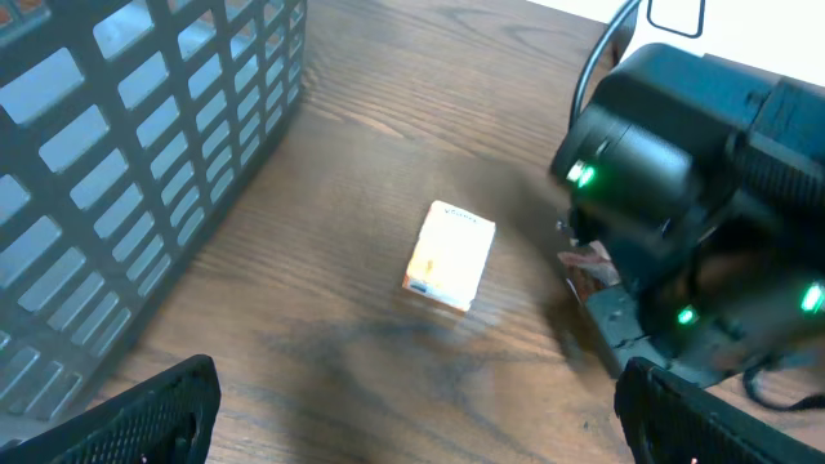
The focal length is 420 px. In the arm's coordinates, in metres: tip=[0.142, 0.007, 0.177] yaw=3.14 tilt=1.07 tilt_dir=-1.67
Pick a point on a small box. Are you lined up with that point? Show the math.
Small box: at (451, 251)
Spot straight below the gripper: below the picture
Gap right in the picture ~ 0.057 m
Gap up in the picture ~ 0.138 m
Picture right, in the arm's axes = (cos(yaw), sin(yaw)) = (cos(3.14), sin(3.14)) = (-1.000, 0.002)
Picture up, in the arm's axes = (-sin(yaw), cos(yaw)) = (-0.002, -1.000)
Move = gap right * picture right + gap up * picture up = 0.057 * (-1.000, 0.002) + 0.138 * (-0.002, -1.000) = (-0.057, -0.138) m
Target = tip + move = (0.142, 0.007) + (-0.057, -0.138) = (0.085, -0.131) m
Distance to move = sqrt((-0.057)**2 + (-0.138)**2) = 0.149 m
Lined up (within 0.02 m)? 0.149 >= 0.02, so no
